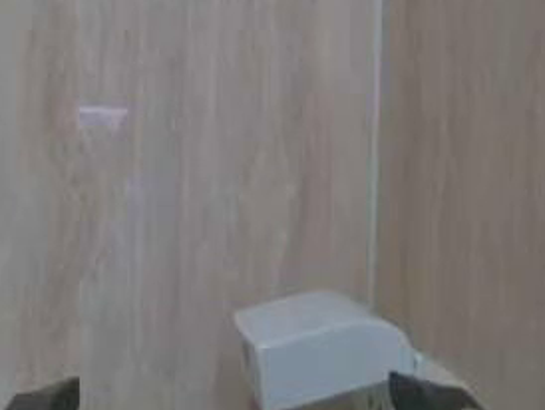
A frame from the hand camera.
Question: Quick sanity check: the surface at (132, 337) more than 110 centimeters out from the camera? Format: JSON
Answer: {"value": false}

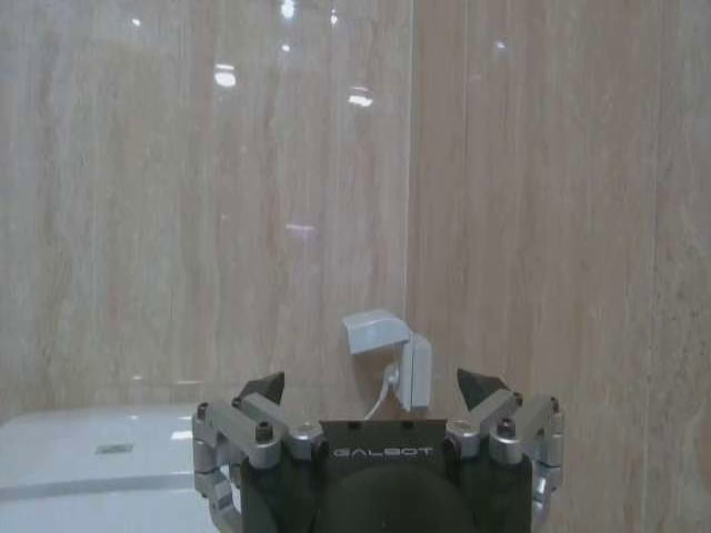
Question: Quick sanity check: the surface at (630, 168) more than 59 centimeters out from the camera? Format: JSON
Answer: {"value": false}

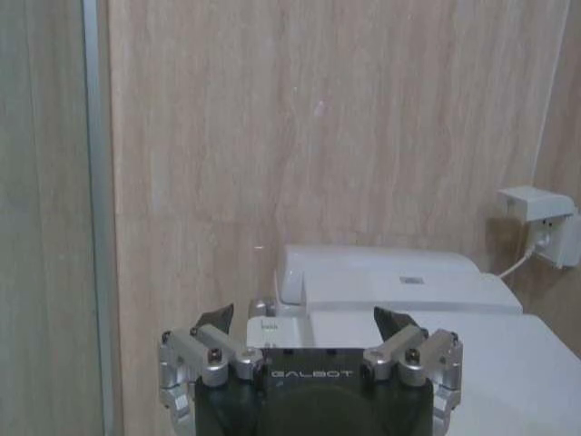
Question: Quick sanity check: the surface at (59, 97) more than 30 centimeters out from the camera? Format: JSON
Answer: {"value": true}

